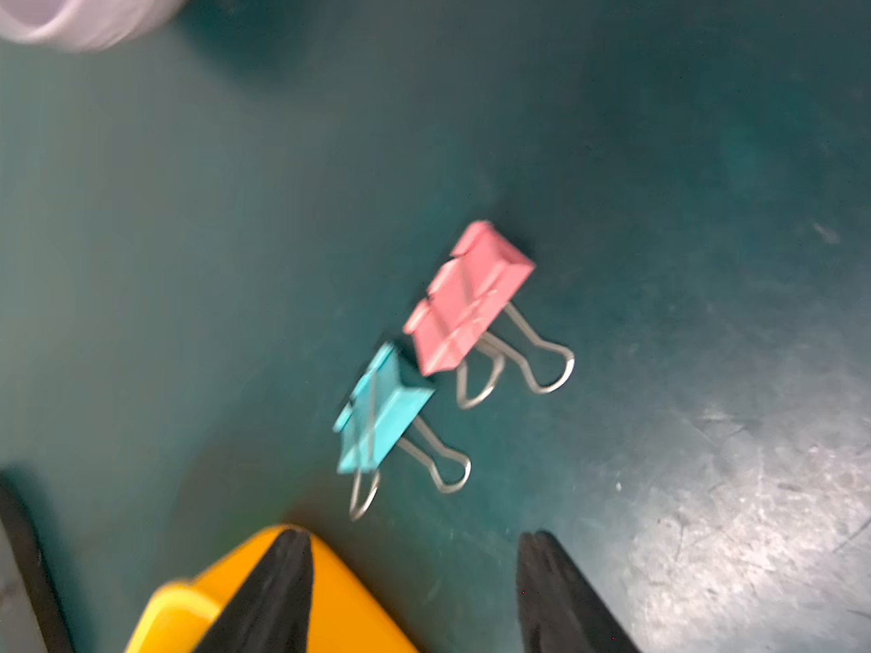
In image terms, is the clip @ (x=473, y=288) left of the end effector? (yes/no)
no
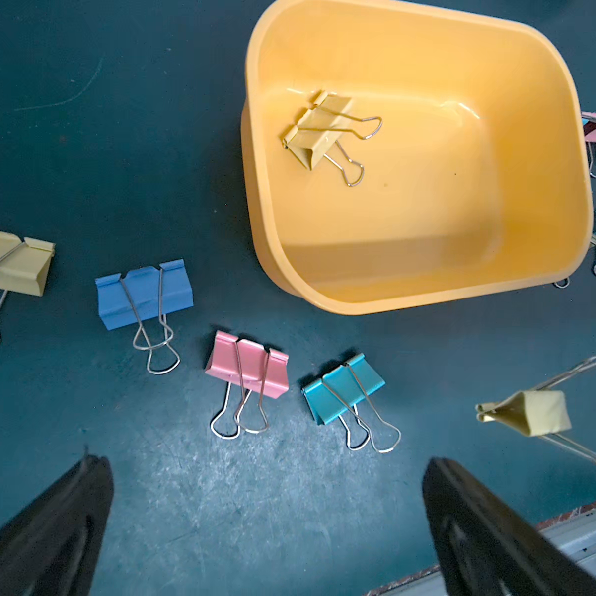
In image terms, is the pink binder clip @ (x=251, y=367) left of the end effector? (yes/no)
yes
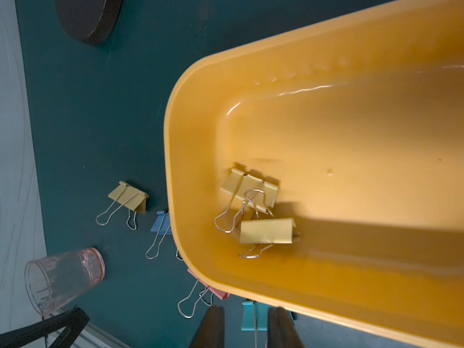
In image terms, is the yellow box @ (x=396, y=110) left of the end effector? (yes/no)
no
